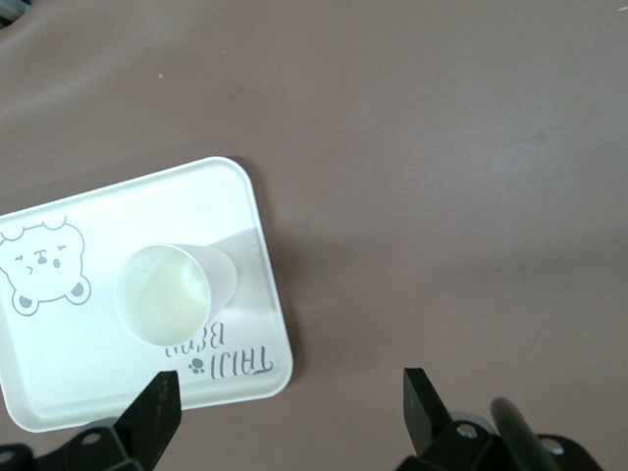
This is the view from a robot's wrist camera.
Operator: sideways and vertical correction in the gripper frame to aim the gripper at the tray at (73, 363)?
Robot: 235 mm to the left, 94 mm down
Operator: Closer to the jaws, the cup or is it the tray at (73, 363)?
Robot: cup
